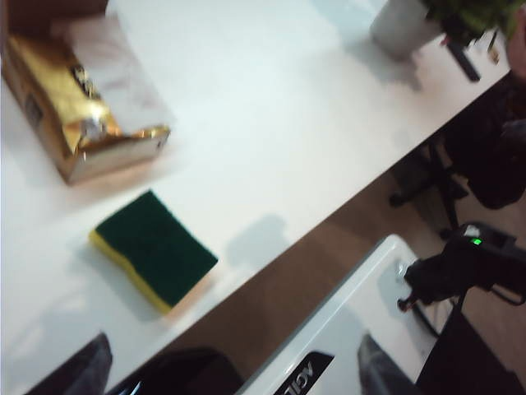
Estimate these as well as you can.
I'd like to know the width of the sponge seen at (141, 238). ~6.7 centimetres
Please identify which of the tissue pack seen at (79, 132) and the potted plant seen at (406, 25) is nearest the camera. the tissue pack
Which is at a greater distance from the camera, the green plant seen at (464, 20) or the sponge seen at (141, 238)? the green plant
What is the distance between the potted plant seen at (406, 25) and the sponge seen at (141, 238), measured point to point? ~75.6 centimetres
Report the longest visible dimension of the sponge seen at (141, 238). ~9.8 centimetres
